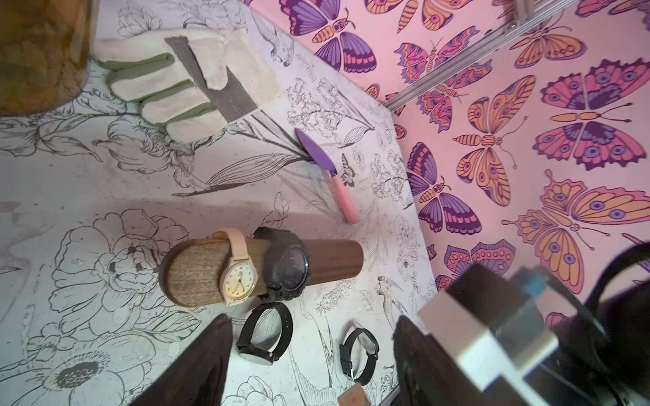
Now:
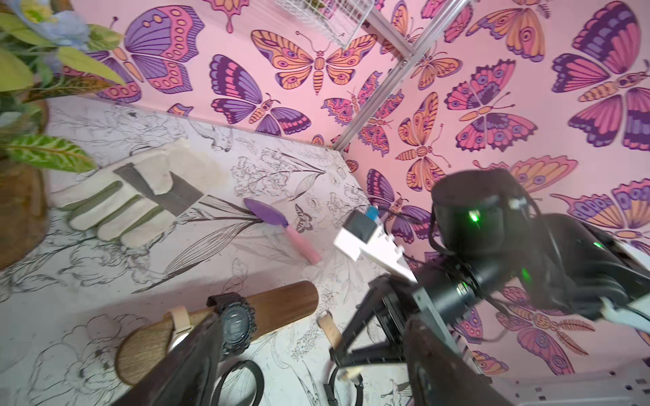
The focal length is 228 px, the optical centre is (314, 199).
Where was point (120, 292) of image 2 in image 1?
[159, 189]
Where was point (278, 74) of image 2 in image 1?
out of view
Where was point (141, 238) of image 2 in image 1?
[188, 133]
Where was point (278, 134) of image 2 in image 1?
[337, 68]
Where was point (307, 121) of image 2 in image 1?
[372, 62]
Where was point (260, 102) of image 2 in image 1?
[334, 17]
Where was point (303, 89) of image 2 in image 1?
[386, 19]
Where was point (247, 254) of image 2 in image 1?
[290, 191]
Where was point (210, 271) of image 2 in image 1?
[253, 197]
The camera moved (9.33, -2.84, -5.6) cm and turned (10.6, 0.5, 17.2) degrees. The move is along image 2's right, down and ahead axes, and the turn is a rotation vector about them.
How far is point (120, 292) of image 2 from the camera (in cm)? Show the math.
Same point in image 1: (159, 189)
Lens distortion: small
Without the rotation = (159, 189) rotated by (-10.6, -0.5, -17.2) degrees = (162, 279)
Parallax in x = 162 - 120 = 42 px
Pixels from centre = 162 - 314 = -152 px
Depth = (focal length · move right - pixels from centre · move ahead) / parallax = (228 · 9.33 - (-152) · (-5.6)) / 42 = (2127.24 - 851.2) / 42 = 1276.04 / 42 = 30.4 cm
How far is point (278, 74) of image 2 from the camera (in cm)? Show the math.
Same point in image 1: out of view, so can't triangulate
Depth ≈ 61.0 cm
